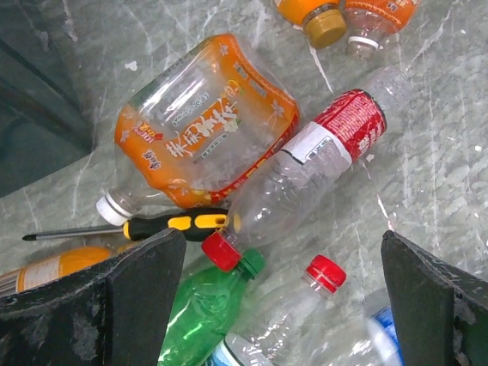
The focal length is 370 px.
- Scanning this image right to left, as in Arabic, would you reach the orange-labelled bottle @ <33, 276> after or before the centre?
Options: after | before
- after
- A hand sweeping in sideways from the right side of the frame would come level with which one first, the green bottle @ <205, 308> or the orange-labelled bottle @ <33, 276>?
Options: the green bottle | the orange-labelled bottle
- the green bottle
